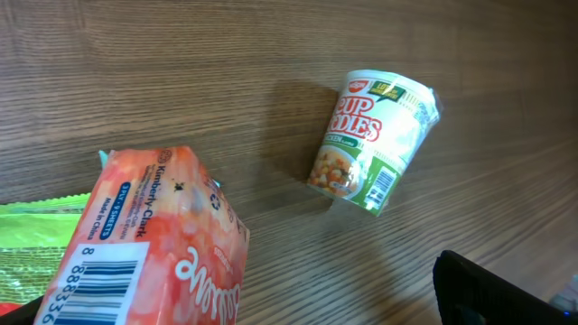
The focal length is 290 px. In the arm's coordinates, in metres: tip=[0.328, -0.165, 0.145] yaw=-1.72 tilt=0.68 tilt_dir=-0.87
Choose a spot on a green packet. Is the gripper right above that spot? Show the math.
Green packet: at (39, 222)
Going straight down, the gripper lands at: (195, 210)
Error right in the picture ≈ -0.091 m
Error up in the picture ≈ 0.001 m
Picture right, in the arm's axes = (cos(yaw), sin(yaw)) = (cos(-1.72), sin(-1.72)) = (-0.149, -0.989)
Picture up, in the arm's axes = (-sin(yaw), cos(yaw)) = (0.989, -0.149)
Move = error right × picture right + error up × picture up = -0.091 × (-0.149, -0.989) + 0.001 × (0.989, -0.149) = (0.015, 0.090) m
Target = tip + move = (0.328, -0.165) + (0.015, 0.090) = (0.343, -0.075) m
Distance to move = √(0.015² + 0.090²) = 0.091 m
Lined up (within 0.02 m)? 0.091 ≥ 0.02, so no
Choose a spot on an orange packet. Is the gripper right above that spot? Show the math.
Orange packet: at (151, 269)
Going straight down, the gripper lands at: (195, 210)
Error right in the picture ≈ -0.041 m
Error up in the picture ≈ 0.010 m (measured parallel to the ground, though from here the point appears below the landing spot)
Picture right, in the arm's axes = (cos(yaw), sin(yaw)) = (cos(-1.72), sin(-1.72)) = (-0.149, -0.989)
Picture up, in the arm's axes = (-sin(yaw), cos(yaw)) = (0.989, -0.149)
Move = error right × picture right + error up × picture up = -0.041 × (-0.149, -0.989) + 0.010 × (0.989, -0.149) = (0.016, 0.039) m
Target = tip + move = (0.328, -0.165) + (0.016, 0.039) = (0.344, -0.126) m
Distance to move = √(0.016² + 0.039²) = 0.042 m
Lined up (within 0.02 m)? 0.042 ≥ 0.02, so no
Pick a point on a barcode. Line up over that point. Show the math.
Barcode: at (376, 197)
Going straight down, the gripper lands at: (195, 210)
Error right in the picture ≈ 0.129 m
Error up in the picture ≈ 0.012 m
Picture right, in the arm's axes = (cos(yaw), sin(yaw)) = (cos(-1.72), sin(-1.72)) = (-0.149, -0.989)
Picture up, in the arm's axes = (-sin(yaw), cos(yaw)) = (0.989, -0.149)
Move = error right × picture right + error up × picture up = 0.129 × (-0.149, -0.989) + 0.012 × (0.989, -0.149) = (-0.007, -0.129) m
Target = tip + move = (0.328, -0.165) + (-0.007, -0.129) = (0.321, -0.294) m
Distance to move = √((-0.007)² + (-0.129)²) = 0.129 m
Lined up already (within 0.02 m)? 0.129 ≥ 0.02, so no
